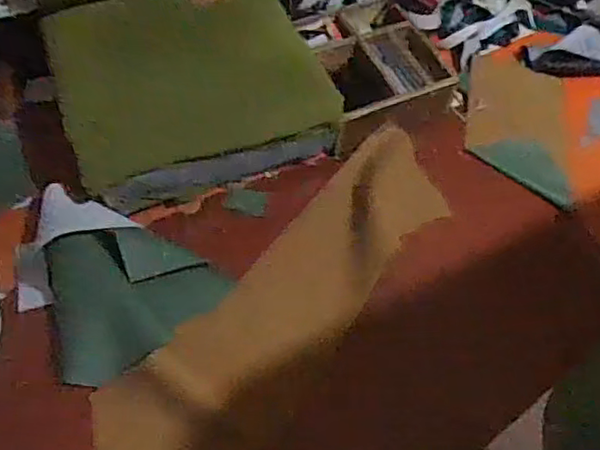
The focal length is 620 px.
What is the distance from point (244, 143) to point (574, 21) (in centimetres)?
65.3

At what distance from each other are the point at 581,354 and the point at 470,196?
267 millimetres

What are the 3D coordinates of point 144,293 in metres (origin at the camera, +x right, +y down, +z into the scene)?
(-0.190, 0.084, 0.766)

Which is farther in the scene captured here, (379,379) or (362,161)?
(362,161)

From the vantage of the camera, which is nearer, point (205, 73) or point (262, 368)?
point (262, 368)

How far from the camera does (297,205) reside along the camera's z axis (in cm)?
88.0

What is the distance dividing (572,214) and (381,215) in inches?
11.69

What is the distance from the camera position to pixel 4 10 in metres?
0.885

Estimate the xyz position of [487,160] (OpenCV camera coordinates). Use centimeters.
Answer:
(29.0, -10.0, 94.5)

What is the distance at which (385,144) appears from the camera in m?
0.917

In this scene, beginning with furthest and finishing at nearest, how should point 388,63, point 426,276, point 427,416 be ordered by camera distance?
point 388,63, point 426,276, point 427,416

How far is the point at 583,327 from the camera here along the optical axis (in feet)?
2.646

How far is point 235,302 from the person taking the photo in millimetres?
795

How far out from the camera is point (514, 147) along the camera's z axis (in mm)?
963

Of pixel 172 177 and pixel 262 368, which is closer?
pixel 262 368

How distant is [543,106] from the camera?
3.281 feet

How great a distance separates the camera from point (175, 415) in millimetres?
721

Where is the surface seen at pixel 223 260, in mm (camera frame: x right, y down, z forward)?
(-102, 47, 826)

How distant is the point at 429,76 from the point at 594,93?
12.04 inches

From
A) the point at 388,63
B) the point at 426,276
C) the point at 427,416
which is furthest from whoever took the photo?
the point at 388,63

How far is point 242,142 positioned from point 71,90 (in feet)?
0.764

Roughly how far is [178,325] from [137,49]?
0.368m

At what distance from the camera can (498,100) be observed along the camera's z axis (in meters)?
1.001
